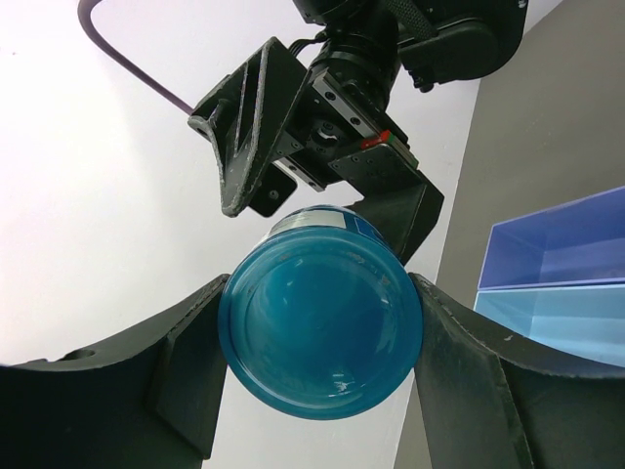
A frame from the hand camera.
A gripper closing on the bottle needs an opening of about 6.3 cm.
In camera coordinates, the light blue bin seen at x=578, y=321 has a depth of 34.6 cm.
